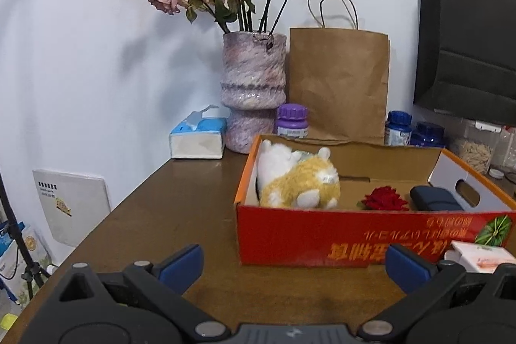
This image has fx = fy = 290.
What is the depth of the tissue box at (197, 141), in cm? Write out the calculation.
True span ≈ 8.9 cm
Endpoints: (197, 158), (198, 111)
Span in pixels = √((198 − 197)² + (158 − 111)²) = 47 px
Distance from the camera = focal length × true span / span in pixels = 290 × 8.9 / 47 = 54.9 cm
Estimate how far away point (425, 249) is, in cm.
26.5
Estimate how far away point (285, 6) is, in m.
0.537
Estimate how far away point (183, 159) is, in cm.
51.5
